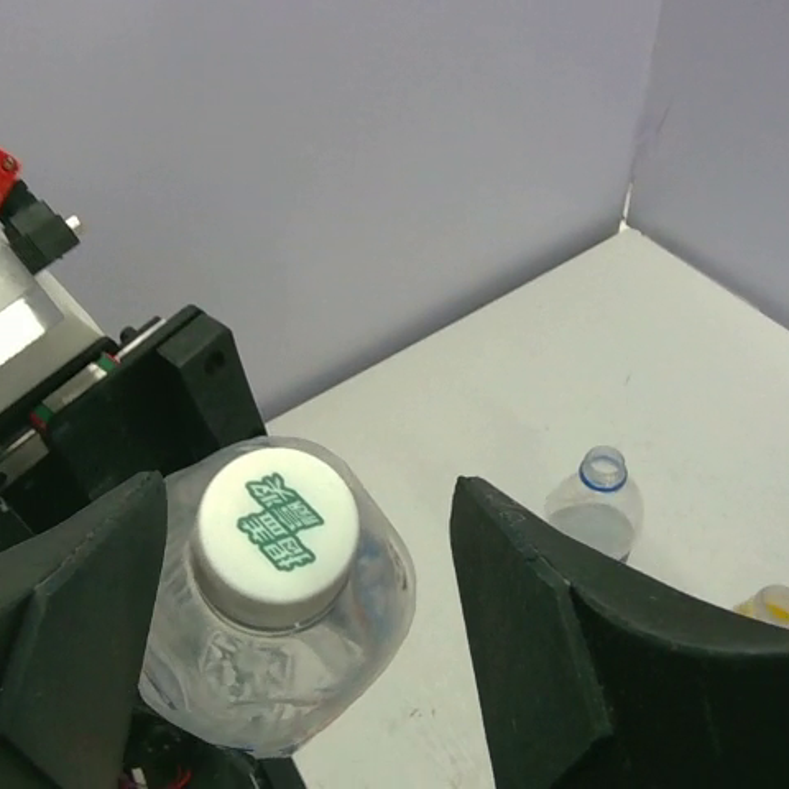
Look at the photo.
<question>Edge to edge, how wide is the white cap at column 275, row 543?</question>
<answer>Probably around 3.5 cm.</answer>
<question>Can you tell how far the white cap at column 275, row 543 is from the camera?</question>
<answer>Depth: 15.3 cm.</answer>
